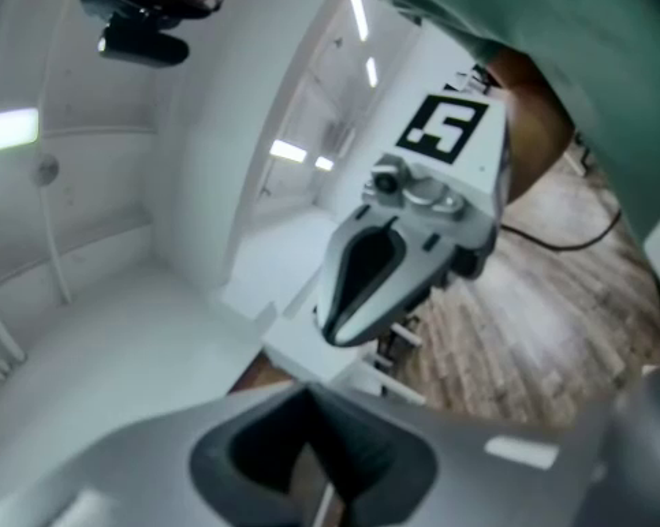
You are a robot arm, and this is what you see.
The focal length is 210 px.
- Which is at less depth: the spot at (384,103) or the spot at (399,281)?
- The spot at (399,281).
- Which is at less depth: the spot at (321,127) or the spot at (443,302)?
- The spot at (443,302).
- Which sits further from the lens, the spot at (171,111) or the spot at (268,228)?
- The spot at (268,228).
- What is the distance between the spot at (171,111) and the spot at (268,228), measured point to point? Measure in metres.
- About 2.53 metres.
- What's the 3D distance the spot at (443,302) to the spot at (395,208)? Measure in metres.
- About 2.19 metres.
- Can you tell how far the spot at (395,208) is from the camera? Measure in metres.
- About 0.16 metres.
